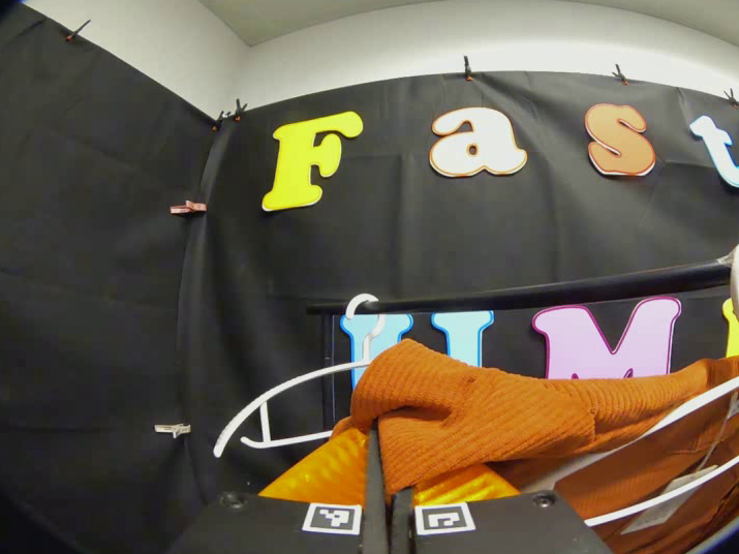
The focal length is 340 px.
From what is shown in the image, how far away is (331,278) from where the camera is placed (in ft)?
2.586

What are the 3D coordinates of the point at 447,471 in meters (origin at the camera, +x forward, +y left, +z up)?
(0.086, -0.023, -0.071)

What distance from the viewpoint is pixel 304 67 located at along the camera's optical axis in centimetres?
157.9

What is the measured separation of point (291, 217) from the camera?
2.825ft

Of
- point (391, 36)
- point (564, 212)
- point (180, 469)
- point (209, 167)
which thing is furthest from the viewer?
point (391, 36)

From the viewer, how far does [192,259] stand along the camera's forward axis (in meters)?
0.947

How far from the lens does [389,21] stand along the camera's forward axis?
1494 mm

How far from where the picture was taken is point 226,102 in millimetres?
1707

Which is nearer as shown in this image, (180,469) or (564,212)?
(564,212)

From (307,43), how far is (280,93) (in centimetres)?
61.0

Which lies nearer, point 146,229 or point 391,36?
point 146,229

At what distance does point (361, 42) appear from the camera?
4.903 feet

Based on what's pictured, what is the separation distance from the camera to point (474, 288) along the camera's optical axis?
0.676 meters

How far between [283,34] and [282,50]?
269mm

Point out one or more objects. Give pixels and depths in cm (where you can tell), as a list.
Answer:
- black rail [617,282]: 17.1 cm
- orange ribbed knit garment [514,414]

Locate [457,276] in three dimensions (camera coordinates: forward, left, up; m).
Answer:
(0.694, -0.189, 0.000)

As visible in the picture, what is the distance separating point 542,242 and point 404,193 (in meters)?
0.350

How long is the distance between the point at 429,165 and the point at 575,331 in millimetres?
556
